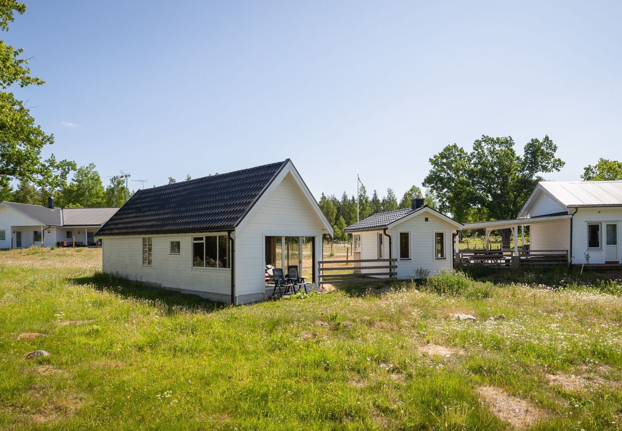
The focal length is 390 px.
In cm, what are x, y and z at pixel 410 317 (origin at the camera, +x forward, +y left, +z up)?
(1201, -307, -317)

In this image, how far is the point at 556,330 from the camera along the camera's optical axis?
10427 mm

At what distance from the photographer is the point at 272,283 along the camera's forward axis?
57.5ft

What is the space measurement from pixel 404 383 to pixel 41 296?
13.5 metres

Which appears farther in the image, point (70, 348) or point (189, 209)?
point (189, 209)

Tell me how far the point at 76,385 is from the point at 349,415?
4.69 meters

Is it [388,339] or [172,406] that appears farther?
[388,339]

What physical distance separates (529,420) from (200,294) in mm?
13256

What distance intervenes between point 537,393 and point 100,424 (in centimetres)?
680

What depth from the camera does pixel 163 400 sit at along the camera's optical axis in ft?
19.8

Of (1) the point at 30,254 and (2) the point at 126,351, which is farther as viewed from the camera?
(1) the point at 30,254

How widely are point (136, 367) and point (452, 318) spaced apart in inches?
357

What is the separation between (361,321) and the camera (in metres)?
11.5

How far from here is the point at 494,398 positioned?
252 inches

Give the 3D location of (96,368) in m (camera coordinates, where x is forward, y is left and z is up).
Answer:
(7.40, 4.12, -2.94)

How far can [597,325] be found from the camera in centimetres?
1119

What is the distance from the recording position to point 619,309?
1319cm

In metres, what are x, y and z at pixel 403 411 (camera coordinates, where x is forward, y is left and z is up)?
(5.80, -1.39, -2.93)

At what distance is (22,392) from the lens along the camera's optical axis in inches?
247

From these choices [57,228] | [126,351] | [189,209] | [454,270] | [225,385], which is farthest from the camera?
[57,228]

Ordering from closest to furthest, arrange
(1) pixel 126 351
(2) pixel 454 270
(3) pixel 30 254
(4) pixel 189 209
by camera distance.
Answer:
(1) pixel 126 351
(4) pixel 189 209
(2) pixel 454 270
(3) pixel 30 254

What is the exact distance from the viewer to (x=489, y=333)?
990 cm

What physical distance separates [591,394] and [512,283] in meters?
14.3
